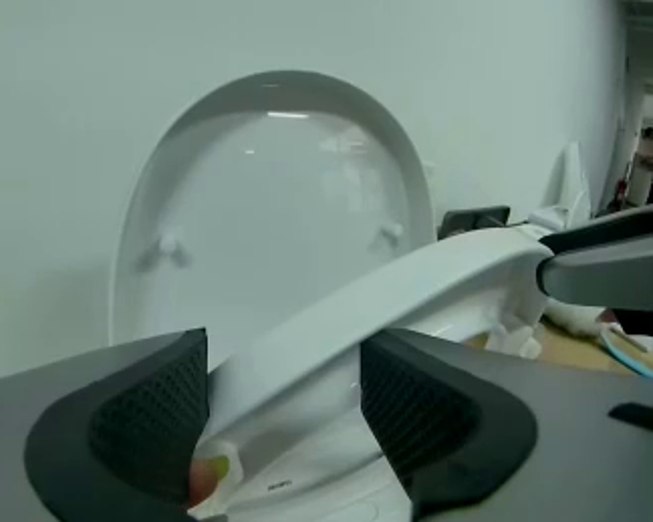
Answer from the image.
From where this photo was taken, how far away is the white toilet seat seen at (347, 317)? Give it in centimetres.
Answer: 10 cm
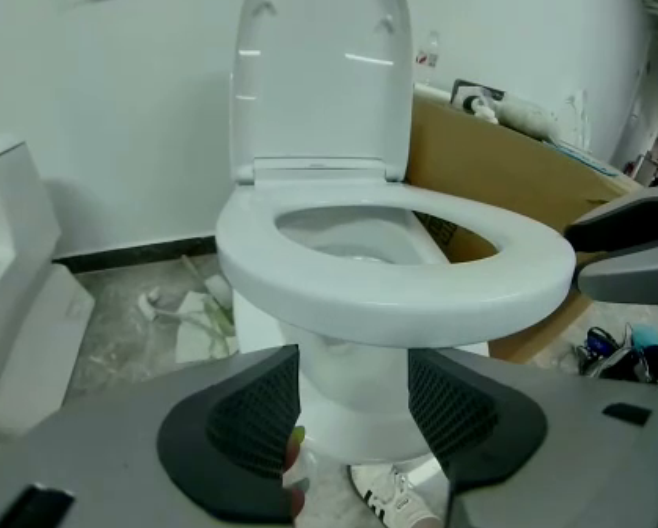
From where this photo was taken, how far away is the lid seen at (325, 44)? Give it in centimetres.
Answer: 36 cm
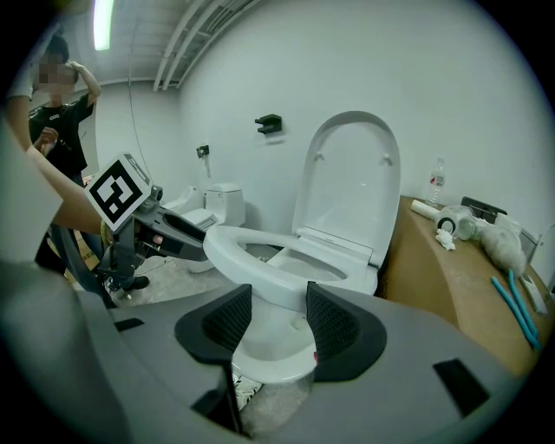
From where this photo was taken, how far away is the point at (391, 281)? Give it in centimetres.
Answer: 29 cm
